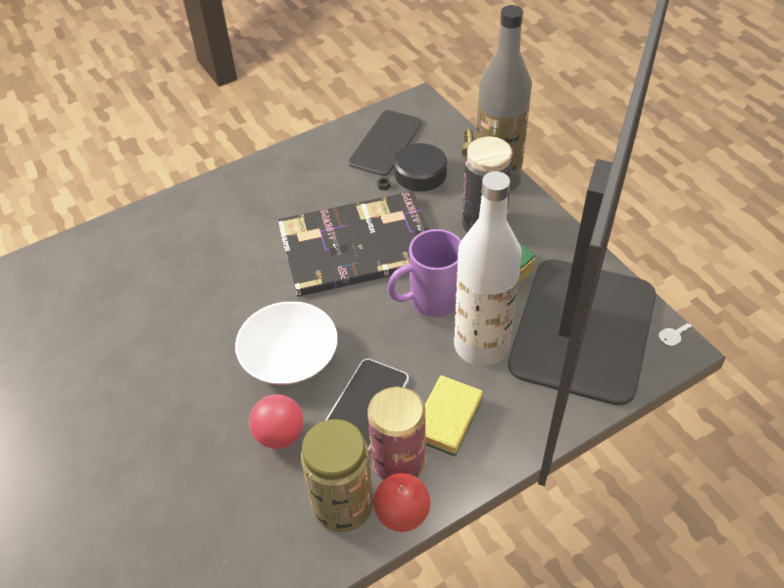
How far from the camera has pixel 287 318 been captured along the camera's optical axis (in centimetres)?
119.4

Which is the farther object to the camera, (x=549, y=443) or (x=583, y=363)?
(x=583, y=363)

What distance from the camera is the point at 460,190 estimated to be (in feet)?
4.50

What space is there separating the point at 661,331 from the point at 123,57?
2462 millimetres

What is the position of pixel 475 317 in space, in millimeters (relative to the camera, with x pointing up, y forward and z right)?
(-29, 1077, 105)

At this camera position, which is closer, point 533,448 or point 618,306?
point 533,448

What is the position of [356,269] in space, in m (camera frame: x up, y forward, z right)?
(0.035, 1.248, -0.052)

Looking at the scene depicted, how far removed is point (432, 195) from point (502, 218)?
1.324 ft

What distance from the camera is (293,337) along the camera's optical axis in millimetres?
1188

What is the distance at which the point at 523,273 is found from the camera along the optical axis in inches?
48.62

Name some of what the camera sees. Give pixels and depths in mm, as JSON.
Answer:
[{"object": "bottle", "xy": [487, 279], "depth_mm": 1017}, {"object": "can", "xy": [420, 167], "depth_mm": 1358}]

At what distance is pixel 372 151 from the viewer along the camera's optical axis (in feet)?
4.68

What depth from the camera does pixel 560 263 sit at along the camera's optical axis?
1254mm

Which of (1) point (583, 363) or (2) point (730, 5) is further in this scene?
(2) point (730, 5)

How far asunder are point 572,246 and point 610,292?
0.350 ft

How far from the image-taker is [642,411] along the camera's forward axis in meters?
1.11

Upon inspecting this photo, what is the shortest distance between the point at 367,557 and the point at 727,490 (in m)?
1.23

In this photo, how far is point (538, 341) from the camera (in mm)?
1164
